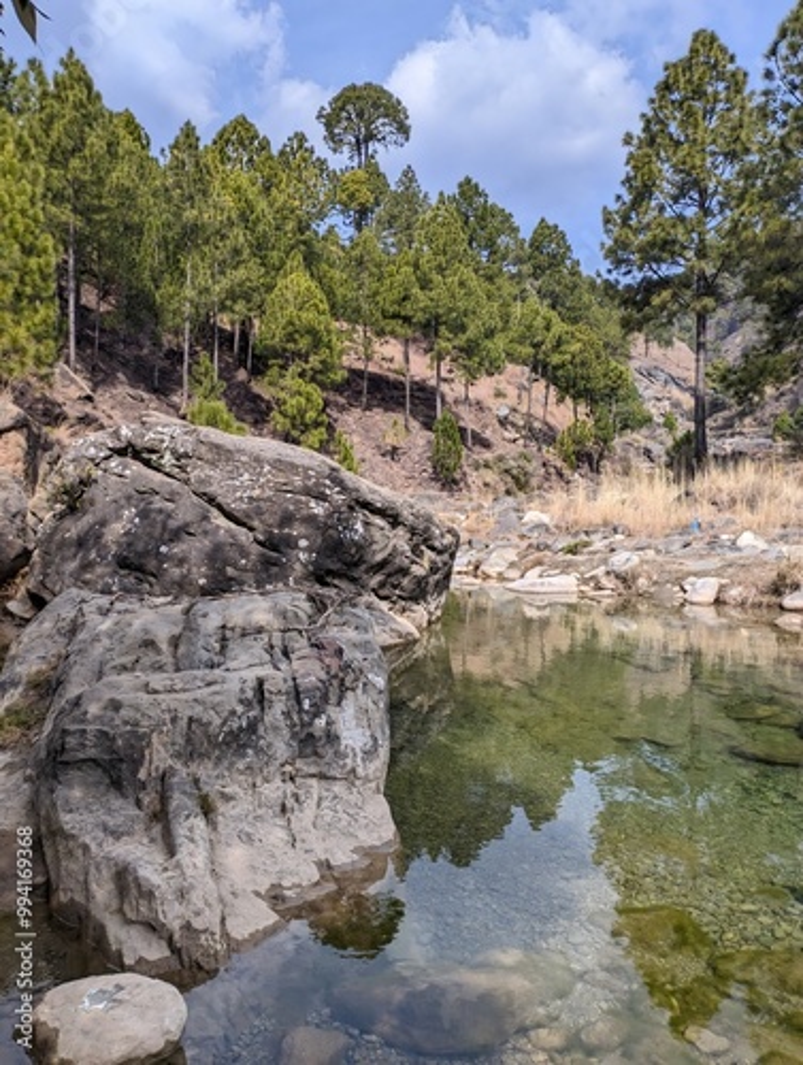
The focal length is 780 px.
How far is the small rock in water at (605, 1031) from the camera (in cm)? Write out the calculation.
Endpoints: (579, 1033), (625, 1033)
Real span ≈ 15.5 cm
Span in pixels = 625 - 579 = 46 px
Distance from the camera = focal length × real span / span in pixels = 780 × 15.5 / 46 = 262.8 cm
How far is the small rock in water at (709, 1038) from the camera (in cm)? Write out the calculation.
Endpoints: (684, 1030), (727, 1051)
Real span ≈ 16.0 cm
Span in pixels = √((727 - 684)² + (1051 - 1030)²) = 48 px
Distance from the camera = focal length × real span / span in pixels = 780 × 16.0 / 48 = 260.0 cm
